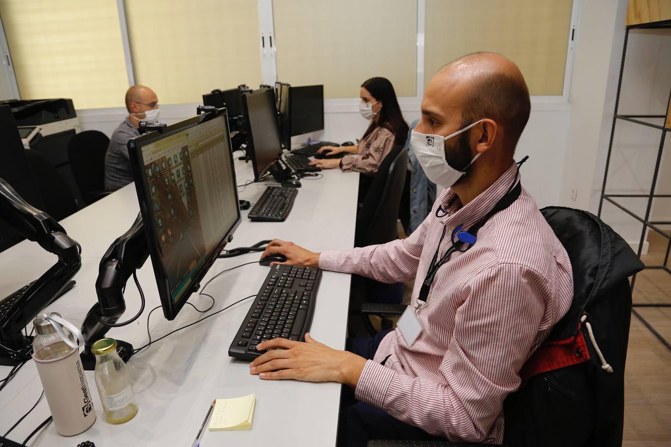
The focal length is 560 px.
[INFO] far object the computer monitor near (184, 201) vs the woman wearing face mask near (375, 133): the woman wearing face mask
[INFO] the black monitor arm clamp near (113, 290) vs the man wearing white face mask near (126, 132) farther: the man wearing white face mask
